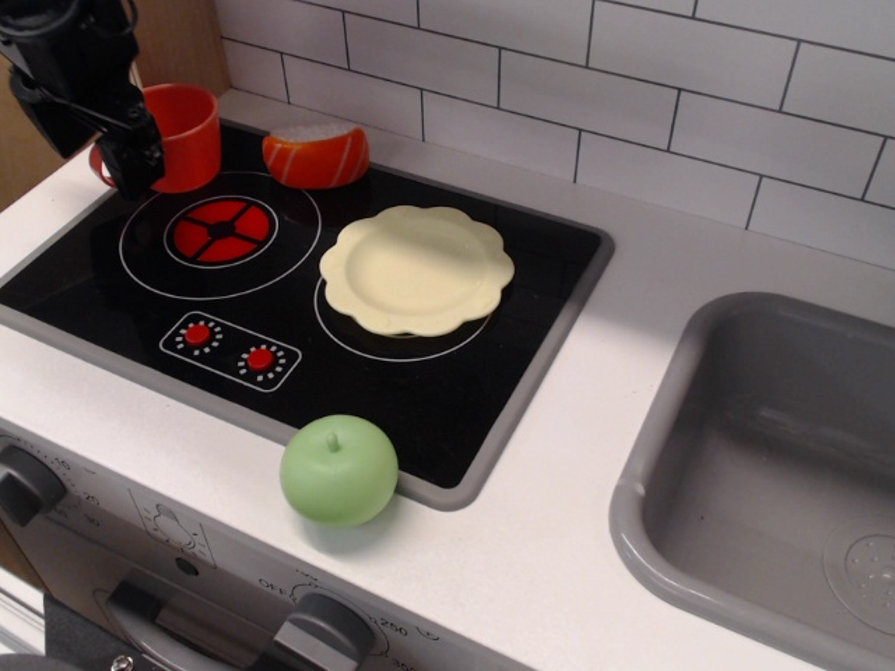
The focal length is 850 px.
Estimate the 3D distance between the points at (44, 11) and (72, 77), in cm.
3.5
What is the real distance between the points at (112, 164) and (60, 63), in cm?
5.5
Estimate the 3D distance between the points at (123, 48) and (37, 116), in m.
0.068
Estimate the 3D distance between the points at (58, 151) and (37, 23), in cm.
11.0
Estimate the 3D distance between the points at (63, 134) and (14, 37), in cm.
10.1
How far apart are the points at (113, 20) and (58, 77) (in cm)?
3.8
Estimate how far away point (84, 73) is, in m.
0.406
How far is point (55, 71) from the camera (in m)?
0.394
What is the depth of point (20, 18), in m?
0.373
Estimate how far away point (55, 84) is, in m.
0.404
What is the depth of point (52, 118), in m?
0.455
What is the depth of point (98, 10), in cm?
39.4
